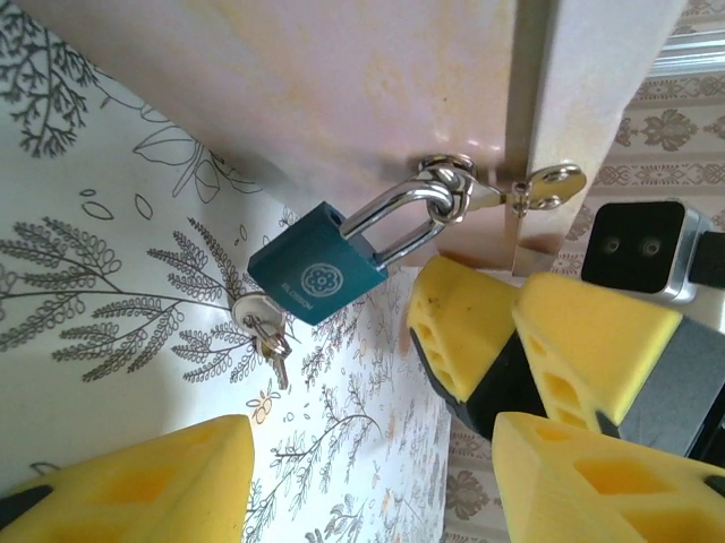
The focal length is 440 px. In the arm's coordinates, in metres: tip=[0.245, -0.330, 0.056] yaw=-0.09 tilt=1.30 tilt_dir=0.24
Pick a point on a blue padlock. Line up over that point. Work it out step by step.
Blue padlock: at (318, 266)
Going straight down, the gripper lands at: (203, 410)
Gap right in the picture ≈ 0.009 m
Gap up in the picture ≈ 0.034 m
Picture right, in the arm's axes = (cos(yaw), sin(yaw)) = (cos(-0.09), sin(-0.09)) = (0.996, -0.090)
Picture up, in the arm's axes = (-sin(yaw), cos(yaw)) = (0.090, 0.996)
Move = gap right × picture right + gap up × picture up = 0.009 × (0.996, -0.090) + 0.034 × (0.090, 0.996) = (0.012, 0.033) m
New position = tip + move = (0.245, -0.330) + (0.012, 0.033) = (0.257, -0.297) m
Length of the move = √(0.012² + 0.033²) = 0.035 m
Lined up before the move (within 0.02 m)? 0.035 ≥ 0.02, so no
